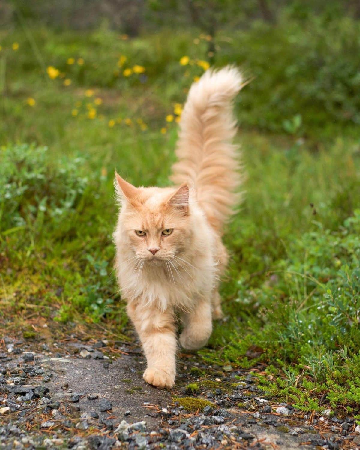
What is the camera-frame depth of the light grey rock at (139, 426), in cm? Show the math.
Edges: (130, 426), (146, 426)
Actual size across the line of sight ~ 8.0 cm
Apparent size = 146 - 130 = 16 px
Focal length ~ 510 px
Depth = focal length * actual size / apparent size = 510 * 8.0 / 16 = 255.0 cm
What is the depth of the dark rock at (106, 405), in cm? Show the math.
Edges: (104, 398), (104, 411)
Actual size across the line of sight ~ 7.3 cm
Apparent size = 411 - 398 = 13 px
Depth = focal length * actual size / apparent size = 510 * 7.3 / 13 = 286.4 cm
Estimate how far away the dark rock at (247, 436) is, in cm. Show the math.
Edges: (239, 434), (254, 438)
Actual size across the line of sight ~ 7.7 cm
Apparent size = sqrt((254 - 239)**2 + (438 - 434)**2) = 16 px
Depth = focal length * actual size / apparent size = 510 * 7.7 / 16 = 245.4 cm
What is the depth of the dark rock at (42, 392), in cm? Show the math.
Edges: (33, 391), (49, 391)
Actual size across the line of sight ~ 8.6 cm
Apparent size = 49 - 33 = 16 px
Depth = focal length * actual size / apparent size = 510 * 8.6 / 16 = 274.1 cm
